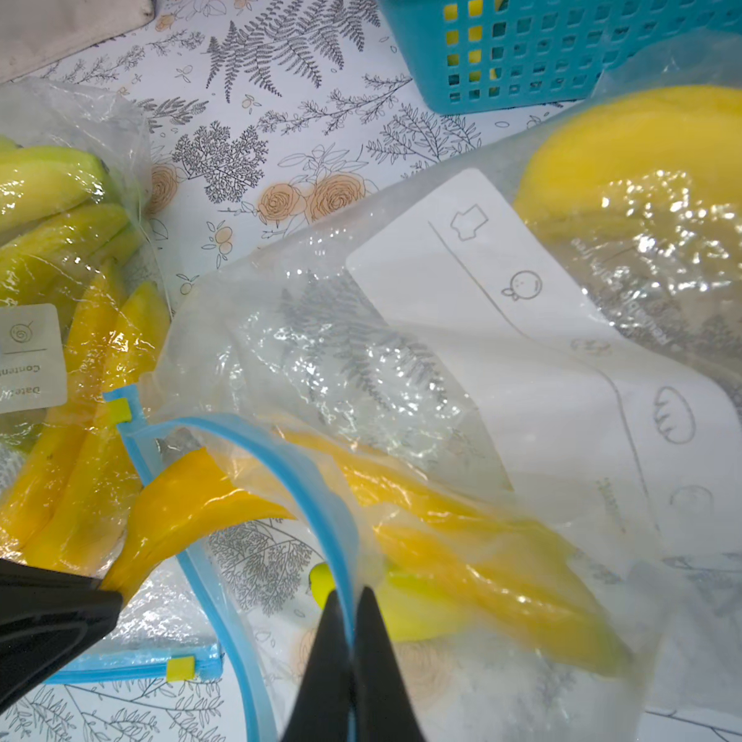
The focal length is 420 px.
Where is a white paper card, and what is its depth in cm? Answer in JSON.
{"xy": [26, 379], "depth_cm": 21.5}
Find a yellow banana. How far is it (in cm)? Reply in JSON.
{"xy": [76, 542], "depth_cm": 21.6}
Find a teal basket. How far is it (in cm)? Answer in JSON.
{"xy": [493, 55], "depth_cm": 22.5}
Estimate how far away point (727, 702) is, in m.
0.160
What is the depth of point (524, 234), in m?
0.169
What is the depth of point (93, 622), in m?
0.146
